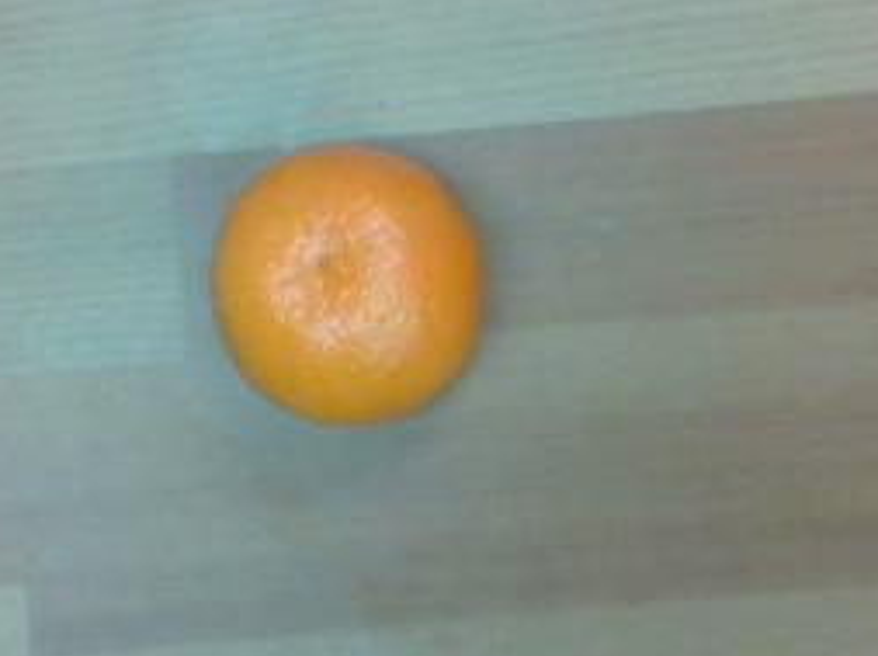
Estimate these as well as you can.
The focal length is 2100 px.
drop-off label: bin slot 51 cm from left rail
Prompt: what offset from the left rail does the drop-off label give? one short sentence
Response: The label gives 51 cm from the left rail.

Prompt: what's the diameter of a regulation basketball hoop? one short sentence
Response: A regulation basketball hoop is about 46 cm (18 inches) in diameter.

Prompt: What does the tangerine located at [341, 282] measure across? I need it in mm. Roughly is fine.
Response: 50

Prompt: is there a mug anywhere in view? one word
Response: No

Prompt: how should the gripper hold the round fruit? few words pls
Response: Gently, around its sides

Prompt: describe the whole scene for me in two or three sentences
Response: A single orange citrus fruit sits on a wood-grain surface, left of centre. The surface has lighter and darker strips, and the rest of it is clear. The image is a bit blurry, with a slight greenish tint.

